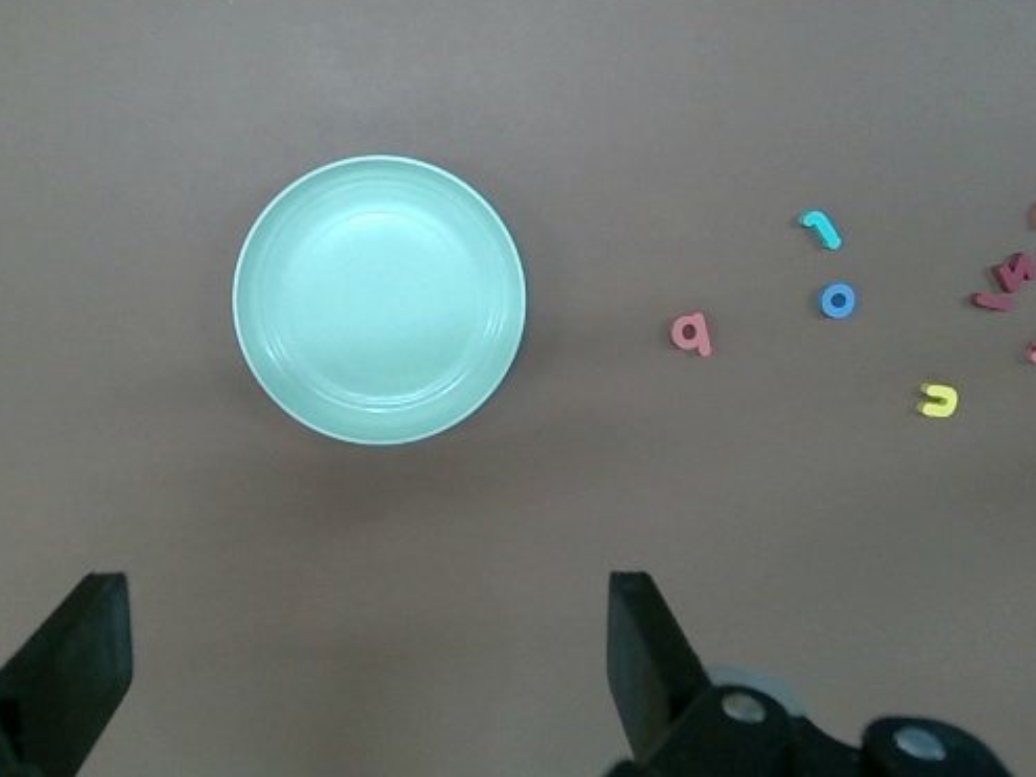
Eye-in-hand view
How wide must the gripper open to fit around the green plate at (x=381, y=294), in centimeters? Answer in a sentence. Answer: The green plate at (x=381, y=294) is approximately 19.7 centimeters in width.
